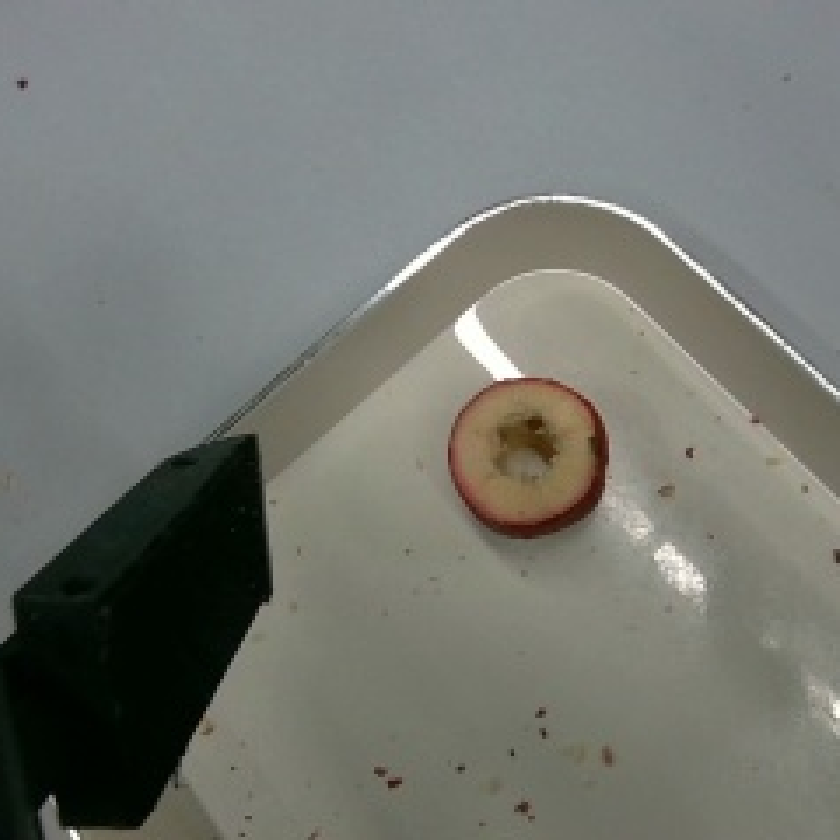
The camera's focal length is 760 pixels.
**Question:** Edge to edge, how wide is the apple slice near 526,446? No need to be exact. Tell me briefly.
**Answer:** 3 centimeters wide.

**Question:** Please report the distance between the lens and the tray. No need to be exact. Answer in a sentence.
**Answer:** The tray sits about 14 centimeters away.

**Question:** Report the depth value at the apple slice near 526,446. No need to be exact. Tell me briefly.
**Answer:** Close to 14 centimeters.

